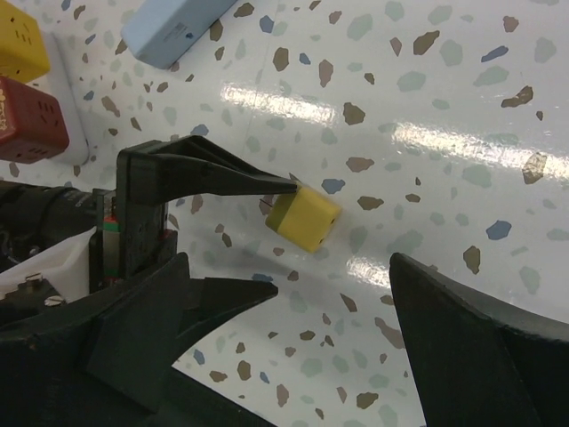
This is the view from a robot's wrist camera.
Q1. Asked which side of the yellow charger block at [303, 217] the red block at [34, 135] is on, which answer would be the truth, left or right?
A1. Left

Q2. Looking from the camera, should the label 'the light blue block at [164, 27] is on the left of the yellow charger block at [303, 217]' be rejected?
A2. No

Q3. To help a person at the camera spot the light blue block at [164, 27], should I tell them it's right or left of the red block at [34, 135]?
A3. Right

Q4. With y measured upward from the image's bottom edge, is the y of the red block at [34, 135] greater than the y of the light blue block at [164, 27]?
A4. No

